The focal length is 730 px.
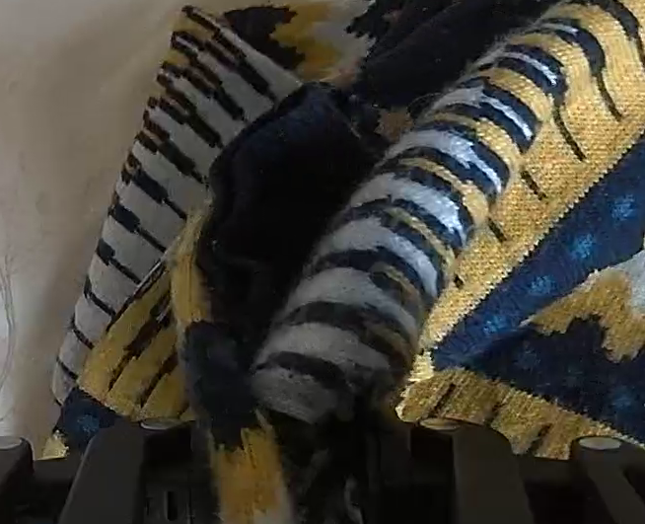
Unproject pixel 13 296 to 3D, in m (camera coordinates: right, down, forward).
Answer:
(-0.104, 0.012, 0.232)

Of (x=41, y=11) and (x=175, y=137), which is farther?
(x=41, y=11)

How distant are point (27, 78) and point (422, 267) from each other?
203 mm

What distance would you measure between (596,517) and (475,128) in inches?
3.43

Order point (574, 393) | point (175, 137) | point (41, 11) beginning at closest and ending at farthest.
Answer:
point (574, 393), point (175, 137), point (41, 11)

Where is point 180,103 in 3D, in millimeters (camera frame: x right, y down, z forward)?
(-44, -49, 221)

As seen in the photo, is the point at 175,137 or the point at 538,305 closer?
the point at 538,305

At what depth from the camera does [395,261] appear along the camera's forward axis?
0.396 feet

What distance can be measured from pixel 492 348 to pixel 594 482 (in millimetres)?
86

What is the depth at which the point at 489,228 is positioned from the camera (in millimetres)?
146

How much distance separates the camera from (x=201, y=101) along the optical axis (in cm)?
21.9

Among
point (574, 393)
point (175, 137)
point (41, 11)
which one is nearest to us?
point (574, 393)

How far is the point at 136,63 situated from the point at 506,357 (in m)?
0.17

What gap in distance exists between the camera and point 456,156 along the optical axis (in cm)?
14.3

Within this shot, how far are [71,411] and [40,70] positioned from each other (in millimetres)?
139

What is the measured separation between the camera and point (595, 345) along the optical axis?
0.530 feet

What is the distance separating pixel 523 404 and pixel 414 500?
0.242 feet

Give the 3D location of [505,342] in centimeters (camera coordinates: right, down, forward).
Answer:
(4.2, 1.9, 16.7)

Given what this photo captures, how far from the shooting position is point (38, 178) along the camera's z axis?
0.24 metres

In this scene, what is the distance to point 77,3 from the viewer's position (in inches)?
10.65

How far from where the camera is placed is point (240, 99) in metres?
0.22

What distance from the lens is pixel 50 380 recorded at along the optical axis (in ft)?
0.72
